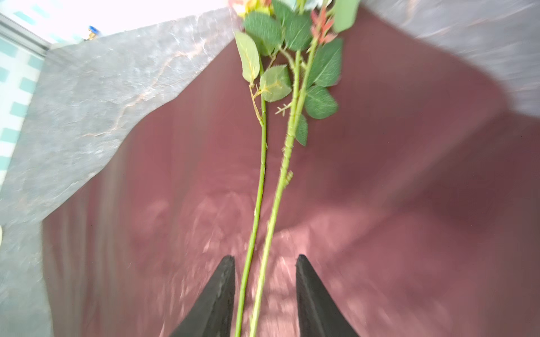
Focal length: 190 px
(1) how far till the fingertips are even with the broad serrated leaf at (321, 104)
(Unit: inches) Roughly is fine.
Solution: 5 inches
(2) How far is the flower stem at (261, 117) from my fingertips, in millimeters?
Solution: 161 millimeters
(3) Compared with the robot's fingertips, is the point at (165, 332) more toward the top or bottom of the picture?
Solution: bottom
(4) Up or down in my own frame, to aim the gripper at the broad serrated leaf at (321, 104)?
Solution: up
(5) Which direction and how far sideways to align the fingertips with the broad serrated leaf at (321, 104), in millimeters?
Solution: right 60 millimeters
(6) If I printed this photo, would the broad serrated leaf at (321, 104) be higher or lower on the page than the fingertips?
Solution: higher
